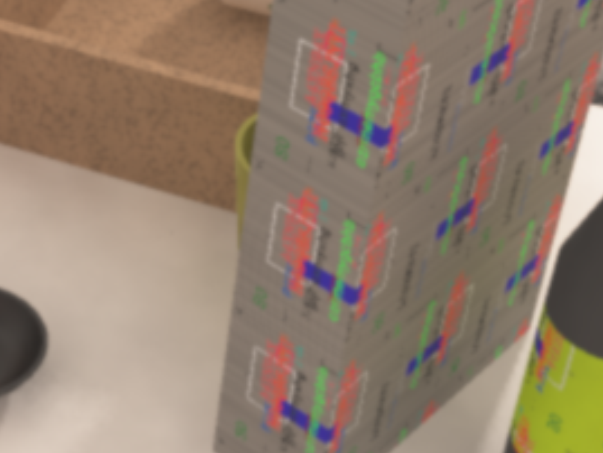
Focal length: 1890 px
| 3D dist the point at column 523, row 113 to the point at column 220, row 16 | 36.5 cm |
| viewer distance to the point at column 570, row 337 | 78.3 cm |
| depth reading for the point at column 525, row 245 | 89.4 cm |
| the point at column 220, row 16 distance from lens | 113.8 cm |
| estimated depth of the point at column 57, row 158 | 101.6 cm |
